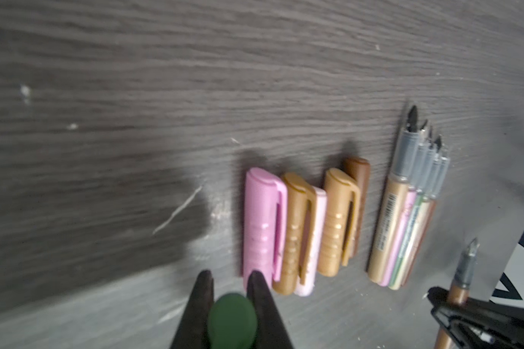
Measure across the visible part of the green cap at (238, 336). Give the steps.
Real size ≈ 1.2 cm
Endpoints: (207, 336), (255, 336)
Size in the image = 255 - 207 = 48 px
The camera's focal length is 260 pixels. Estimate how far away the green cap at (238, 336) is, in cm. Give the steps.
Depth = focal length * real size / size in the image = 260 * 1.2 / 48 = 6.5 cm
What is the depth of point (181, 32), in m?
0.076
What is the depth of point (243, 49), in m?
0.088
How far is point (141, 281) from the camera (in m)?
0.096
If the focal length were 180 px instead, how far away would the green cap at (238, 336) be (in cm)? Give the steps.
Depth = focal length * real size / size in the image = 180 * 1.2 / 48 = 4.5 cm
